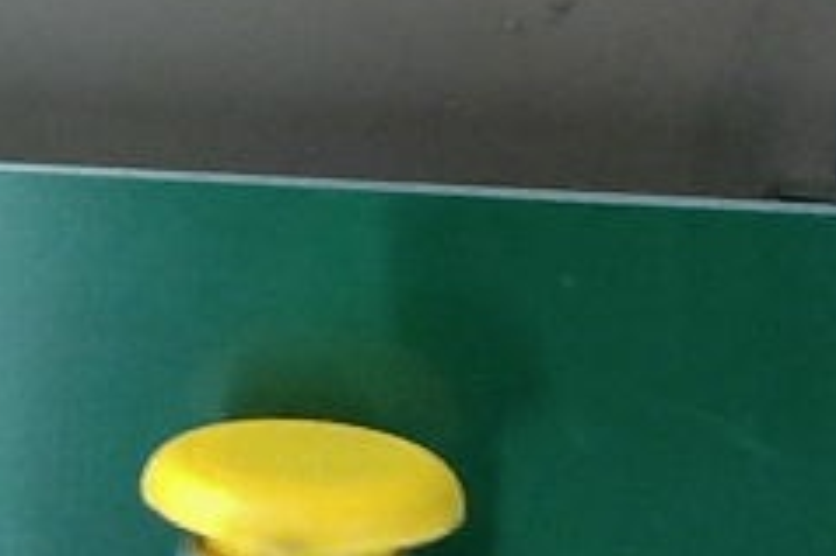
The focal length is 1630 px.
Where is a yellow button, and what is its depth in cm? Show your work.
Pixel: (306, 501)
Endpoints: (152, 503), (463, 503)
Apparent size = 463 - 152 = 311 px
Actual size ≈ 4.0 cm
Depth = focal length × actual size / apparent size = 1630 × 4.0 / 311 = 21.0 cm
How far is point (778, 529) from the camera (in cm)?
21.7
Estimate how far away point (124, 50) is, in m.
0.29
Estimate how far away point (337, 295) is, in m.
0.22
